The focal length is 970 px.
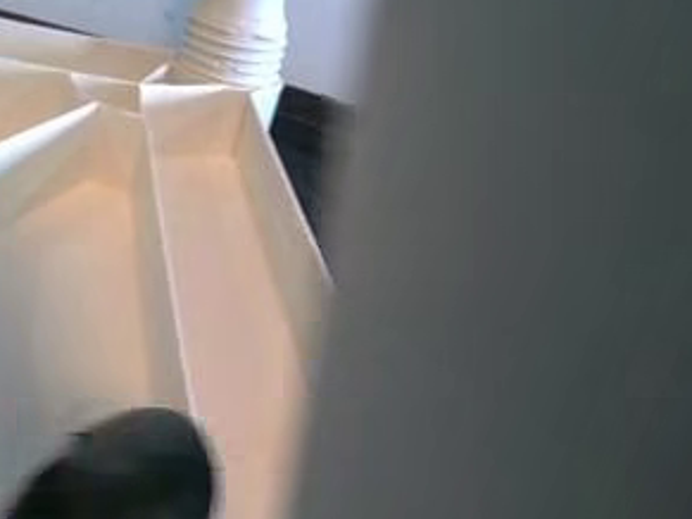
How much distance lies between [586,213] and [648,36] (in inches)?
0.40

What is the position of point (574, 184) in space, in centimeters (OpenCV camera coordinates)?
(1.4, -0.4, 5.8)

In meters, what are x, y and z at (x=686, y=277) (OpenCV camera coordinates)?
(0.018, 0.001, 0.050)

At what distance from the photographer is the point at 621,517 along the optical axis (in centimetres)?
5.1

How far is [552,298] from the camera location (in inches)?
4.21

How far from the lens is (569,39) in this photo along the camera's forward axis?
0.062m

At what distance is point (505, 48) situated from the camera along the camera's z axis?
68 millimetres

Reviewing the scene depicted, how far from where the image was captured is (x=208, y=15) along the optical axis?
0.451m

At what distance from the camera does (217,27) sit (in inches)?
17.56

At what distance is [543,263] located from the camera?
0.109 meters

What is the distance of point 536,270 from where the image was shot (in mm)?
113

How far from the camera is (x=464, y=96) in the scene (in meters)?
0.072

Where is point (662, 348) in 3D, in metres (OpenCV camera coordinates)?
(0.017, 0.005, 0.051)
